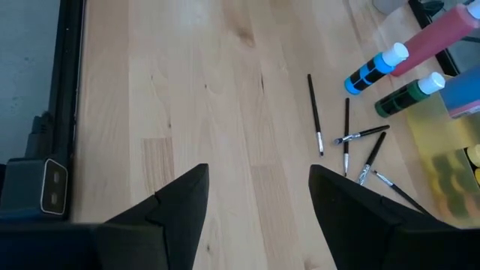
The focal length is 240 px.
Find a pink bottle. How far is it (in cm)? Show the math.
Pixel: (459, 21)
Endpoints: (428, 25), (443, 49)
Apparent size = √((443 − 428)² + (49 − 25)²) = 28 px
Real size ≈ 4.7 cm
Depth = focal length × real size ÷ apparent size = 240 × 4.7 ÷ 28 = 40.3 cm
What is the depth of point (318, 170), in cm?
9.8
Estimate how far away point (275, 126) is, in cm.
34.5
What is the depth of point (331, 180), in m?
0.087
